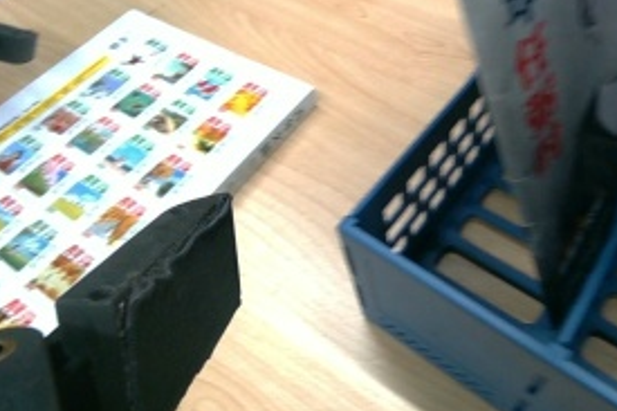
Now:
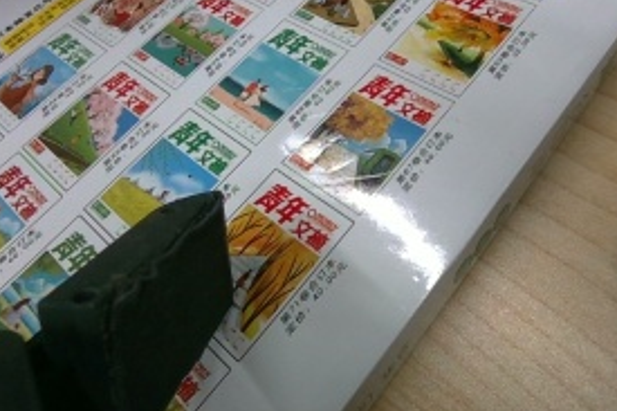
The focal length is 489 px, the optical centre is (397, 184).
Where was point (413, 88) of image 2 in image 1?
[185, 158]
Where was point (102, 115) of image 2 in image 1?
[50, 172]
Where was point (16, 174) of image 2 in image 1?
[9, 198]
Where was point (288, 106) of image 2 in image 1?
[134, 166]
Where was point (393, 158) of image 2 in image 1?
[172, 184]
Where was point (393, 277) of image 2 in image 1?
hidden
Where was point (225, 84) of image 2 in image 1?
[108, 158]
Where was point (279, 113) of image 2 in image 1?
[130, 169]
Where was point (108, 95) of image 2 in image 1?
[52, 164]
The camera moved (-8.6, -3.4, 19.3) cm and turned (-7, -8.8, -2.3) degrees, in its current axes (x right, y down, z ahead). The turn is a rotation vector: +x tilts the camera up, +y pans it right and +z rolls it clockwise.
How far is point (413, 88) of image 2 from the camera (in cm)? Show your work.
Same point in image 1: (185, 158)
Lens distortion: small
Without the rotation = (185, 158) rotated by (7, 8.8, 2.3) degrees = (269, 93)
Shift in x = 269 - 413 = -144 px
Pixels from centre = 269 - 397 = -128 px
Depth = (focal length · move right - pixels from centre · move ahead) / shift = (489 · (-8.6) - (-128) · 19.3) / (-144) = (-4205.4 - (-2470.4)) / (-144) = -1735 / (-144) = 12.0 cm
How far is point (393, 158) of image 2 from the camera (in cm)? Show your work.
Same point in image 1: (172, 184)
Lens distortion: small
Without the rotation = (172, 184) rotated by (7, 8.8, 2.3) degrees = (258, 118)
Shift in x = 258 - 393 = -135 px
Pixels from centre = 258 - 397 = -139 px
Depth = (focal length · move right - pixels from centre · move ahead) / shift = (489 · (-8.6) - (-139) · 19.3) / (-135) = (-4205.4 - (-2682.7)) / (-135) = -1522.7 / (-135) = 11.3 cm
